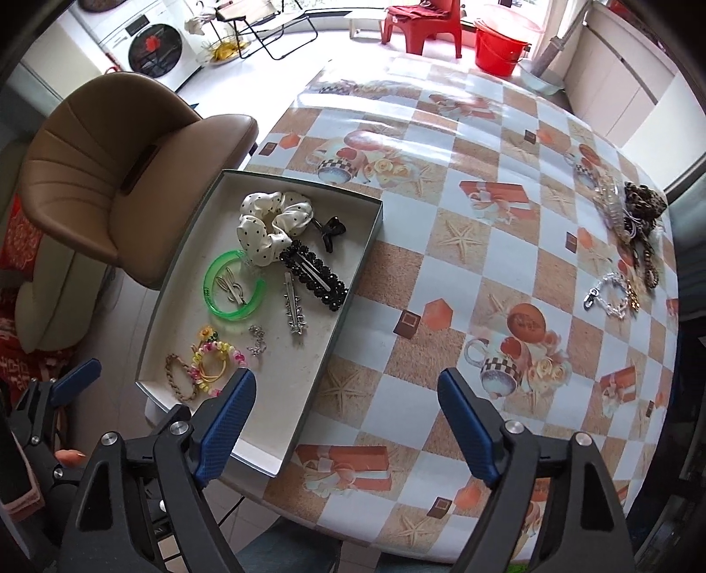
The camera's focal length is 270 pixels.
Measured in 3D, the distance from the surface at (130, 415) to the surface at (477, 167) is 1488 millimetres.
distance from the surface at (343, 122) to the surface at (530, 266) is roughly 310 millimetres
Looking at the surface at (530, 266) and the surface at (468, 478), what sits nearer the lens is the surface at (468, 478).
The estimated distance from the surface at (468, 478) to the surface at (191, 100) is 2252 millimetres.
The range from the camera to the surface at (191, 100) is 1271 millimetres.
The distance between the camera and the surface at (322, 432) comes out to 249 millimetres.
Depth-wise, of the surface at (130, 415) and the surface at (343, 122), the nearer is the surface at (343, 122).
